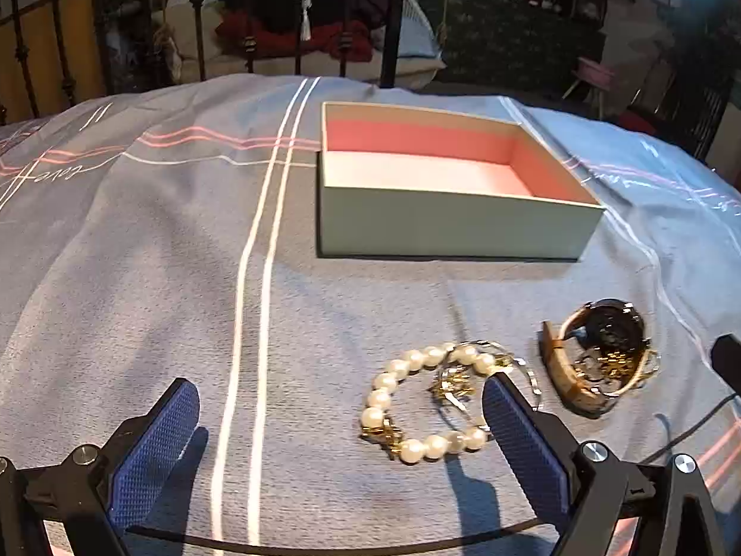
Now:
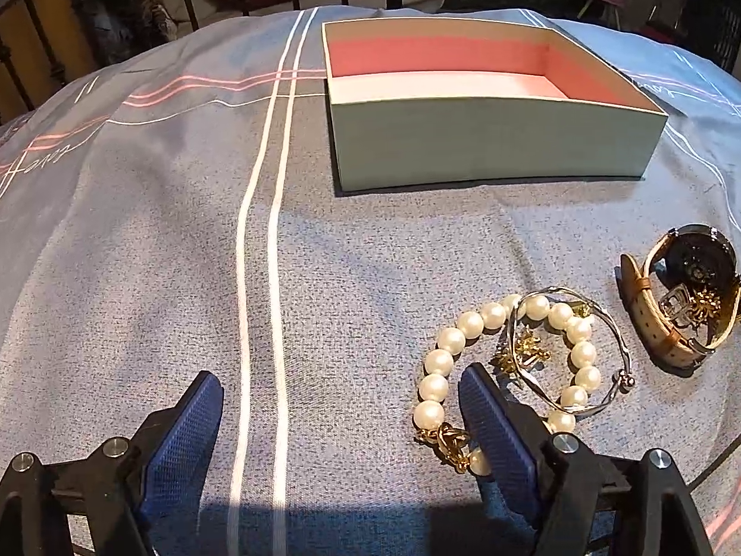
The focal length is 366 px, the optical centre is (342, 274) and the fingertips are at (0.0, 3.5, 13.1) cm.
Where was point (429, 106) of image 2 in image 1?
[402, 195]
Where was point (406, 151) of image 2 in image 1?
[378, 228]
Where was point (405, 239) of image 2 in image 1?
[368, 295]
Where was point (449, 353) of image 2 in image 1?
[394, 378]
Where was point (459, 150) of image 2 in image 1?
[420, 231]
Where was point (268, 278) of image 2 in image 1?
[260, 312]
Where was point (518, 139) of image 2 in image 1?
[469, 227]
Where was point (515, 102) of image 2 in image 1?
[473, 197]
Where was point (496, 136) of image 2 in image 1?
[451, 223]
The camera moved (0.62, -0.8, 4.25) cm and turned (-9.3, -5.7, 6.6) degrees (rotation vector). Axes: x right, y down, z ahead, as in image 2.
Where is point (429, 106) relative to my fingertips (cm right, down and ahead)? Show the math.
Match in image 1: (402, 195)
Lens distortion: too large to triangulate
Depth ≈ 13.9 cm
Right of the camera ≈ 3.7 cm
Down from the camera ≈ -7.1 cm
From the fingertips = (right, down, depth) - fingertips = (3.7, -7.1, 13.9) - (0.0, 3.5, 13.1) = (3.7, -10.6, 0.8) cm
Between the fingers? no
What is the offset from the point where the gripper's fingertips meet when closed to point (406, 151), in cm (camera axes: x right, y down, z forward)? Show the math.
Match in image 1: (378, 228)
Lens distortion: small
Corrected for the turn = (378, 228) rotated by (9.3, 5.7, -6.6) degrees = (408, 159)
Parallax in y = 159 - 151 = 8 px, too small to triangulate
Depth ≈ 15.7 cm
Right of the camera ≈ 2.9 cm
Down from the camera ≈ -5.6 cm
From the fingertips = (right, down, depth) - fingertips = (2.9, -5.6, 15.7) - (0.0, 3.5, 13.1) = (2.9, -9.1, 2.6) cm
Between the fingers? no
